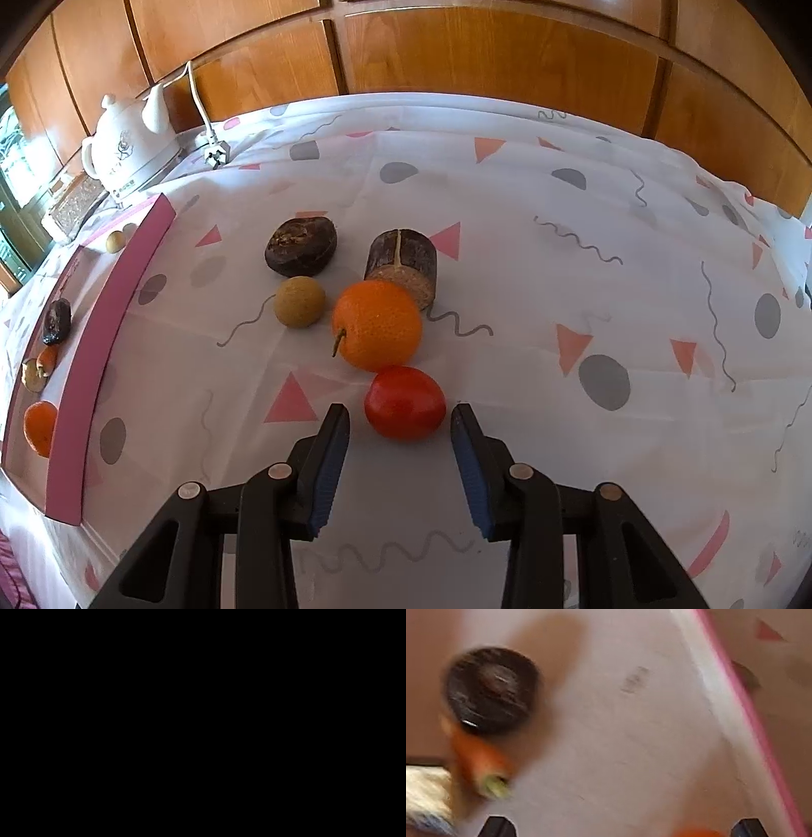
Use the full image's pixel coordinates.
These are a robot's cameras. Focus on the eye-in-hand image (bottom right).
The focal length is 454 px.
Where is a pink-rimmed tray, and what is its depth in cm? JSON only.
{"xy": [697, 618], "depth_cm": 27.0}
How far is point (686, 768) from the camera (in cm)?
22.8
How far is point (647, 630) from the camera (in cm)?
29.4
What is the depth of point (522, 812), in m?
0.201
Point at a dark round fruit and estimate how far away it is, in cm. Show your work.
Location: (494, 690)
Endpoints: (443, 682), (536, 701)
Size in the image = √((536 - 443)² + (701 - 682)²) = 95 px
Real size ≈ 4.7 cm
Distance = focal length × real size / size in the image = 454 × 4.7 / 95 = 22.5 cm
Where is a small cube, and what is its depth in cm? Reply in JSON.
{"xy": [423, 793], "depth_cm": 17.0}
